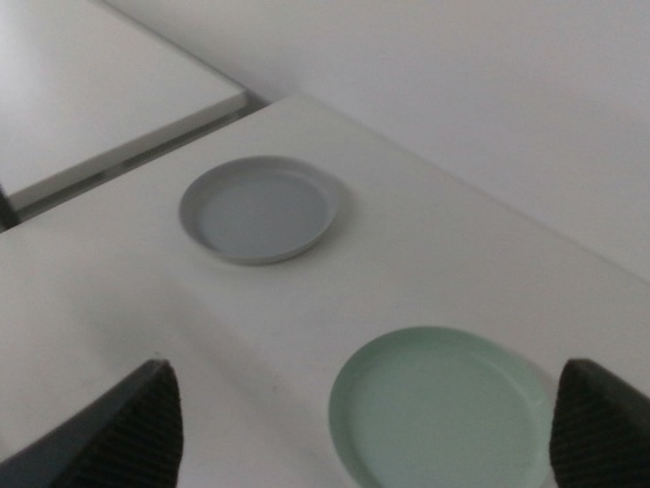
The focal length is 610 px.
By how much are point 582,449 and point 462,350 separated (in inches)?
18.66

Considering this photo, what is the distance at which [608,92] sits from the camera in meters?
0.541

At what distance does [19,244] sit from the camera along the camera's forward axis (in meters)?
0.699

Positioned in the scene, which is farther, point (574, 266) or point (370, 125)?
point (370, 125)

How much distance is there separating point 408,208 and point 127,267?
31.8 cm

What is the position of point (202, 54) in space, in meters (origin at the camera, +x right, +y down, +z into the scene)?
(-0.216, -0.334, 1.090)

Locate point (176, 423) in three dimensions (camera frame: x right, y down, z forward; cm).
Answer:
(-2.7, 3.3, 11.3)

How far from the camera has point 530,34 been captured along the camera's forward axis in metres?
0.572

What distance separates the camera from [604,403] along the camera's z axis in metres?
0.097

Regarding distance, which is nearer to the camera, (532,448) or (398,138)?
(532,448)

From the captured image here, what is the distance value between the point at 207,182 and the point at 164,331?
0.214 meters

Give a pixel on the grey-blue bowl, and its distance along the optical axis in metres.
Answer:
(259,210), 0.714 metres

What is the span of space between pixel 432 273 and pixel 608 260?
0.599 feet

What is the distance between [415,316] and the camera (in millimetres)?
600

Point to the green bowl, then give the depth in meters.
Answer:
(447, 405), 0.530 meters

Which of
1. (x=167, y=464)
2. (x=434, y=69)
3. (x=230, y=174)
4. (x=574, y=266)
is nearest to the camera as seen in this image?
(x=167, y=464)

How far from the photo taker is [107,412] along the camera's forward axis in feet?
0.305

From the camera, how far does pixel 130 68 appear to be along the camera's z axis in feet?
3.139

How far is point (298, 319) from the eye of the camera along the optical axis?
0.604m
